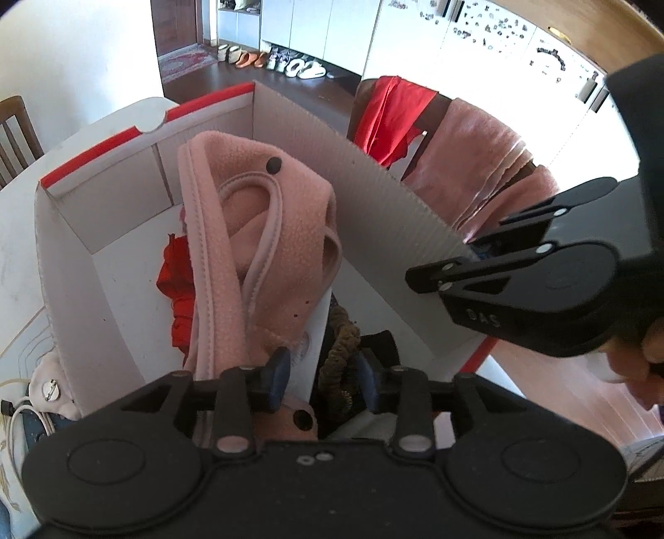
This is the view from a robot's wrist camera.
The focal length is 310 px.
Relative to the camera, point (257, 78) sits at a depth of 170.9 cm.
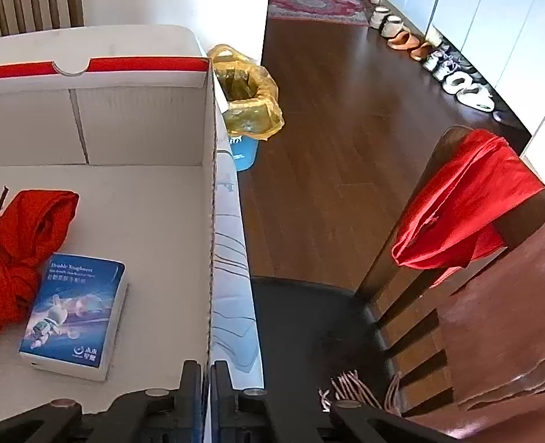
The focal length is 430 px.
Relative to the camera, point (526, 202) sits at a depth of 34.5 cm.
